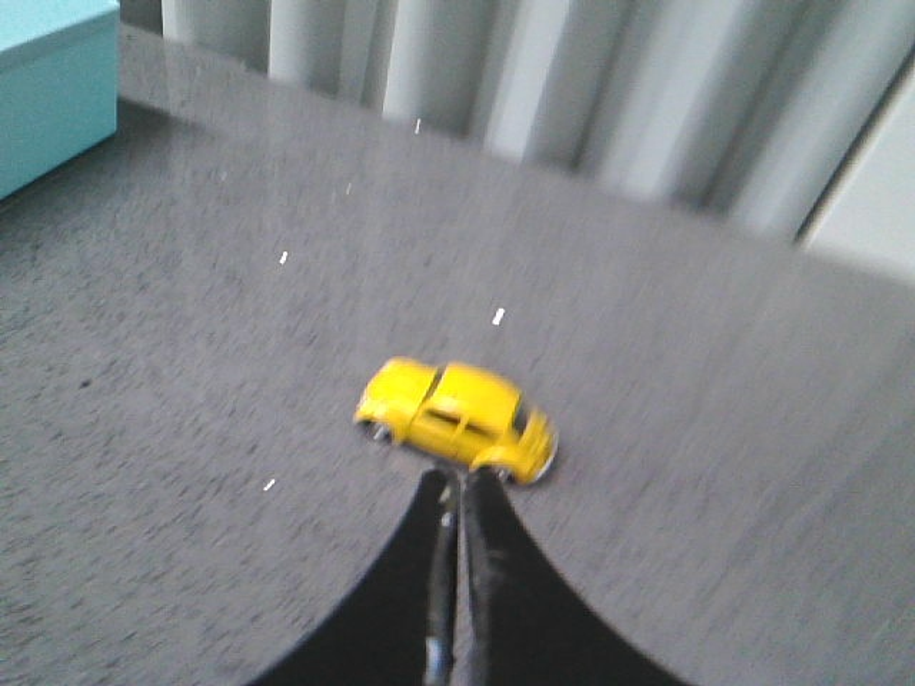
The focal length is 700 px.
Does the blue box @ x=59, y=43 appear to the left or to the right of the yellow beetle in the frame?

Left.

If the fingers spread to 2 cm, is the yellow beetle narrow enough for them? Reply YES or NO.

NO.

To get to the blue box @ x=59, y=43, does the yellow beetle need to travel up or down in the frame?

Up.

